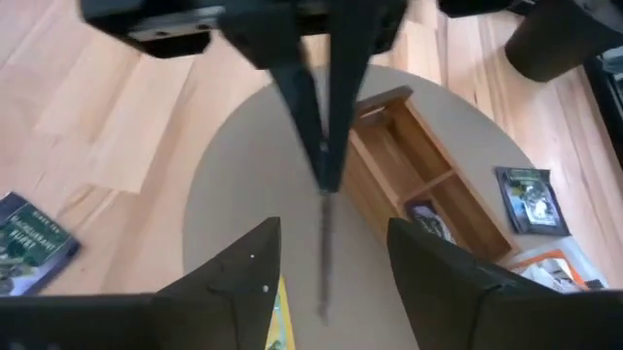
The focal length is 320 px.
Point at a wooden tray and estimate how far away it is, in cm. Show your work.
Location: (403, 170)
Opposite edges: (368, 223), (455, 164)
Apparent size = sqrt((455 - 368)^2 + (223 - 164)^2) = 105 px
Real size: about 8.9 cm
Distance = focal length * real size / apparent size = 320 * 8.9 / 105 = 27.1 cm
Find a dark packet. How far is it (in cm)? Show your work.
Location: (532, 208)
Opposite edges: (520, 168), (542, 234)
Apparent size = sqrt((542 - 520)^2 + (234 - 168)^2) = 70 px
Real size: about 7.4 cm
Distance = focal length * real size / apparent size = 320 * 7.4 / 70 = 33.8 cm
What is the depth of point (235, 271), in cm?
6.6
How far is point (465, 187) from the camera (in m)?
0.257
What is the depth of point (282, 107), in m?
0.308
